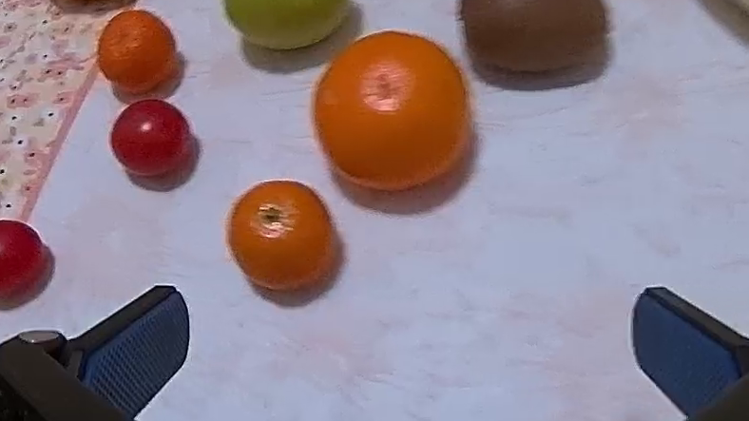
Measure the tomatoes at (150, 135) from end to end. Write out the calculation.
Real size ≈ 3.0 cm
Edge pixels: (150, 99), (150, 177)
Apparent size = 177 − 99 = 78 px
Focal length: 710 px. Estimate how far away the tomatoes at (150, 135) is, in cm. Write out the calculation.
Distance from the camera = focal length × real size ÷ apparent size = 710 × 3.0 ÷ 78 = 27.3 cm
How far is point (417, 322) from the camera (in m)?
0.234
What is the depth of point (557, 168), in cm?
26.7
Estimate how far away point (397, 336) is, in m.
0.231
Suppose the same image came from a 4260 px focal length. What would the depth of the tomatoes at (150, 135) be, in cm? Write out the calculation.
Distance from the camera = focal length × real size ÷ apparent size = 4260 × 3.0 ÷ 78 = 163.8 cm
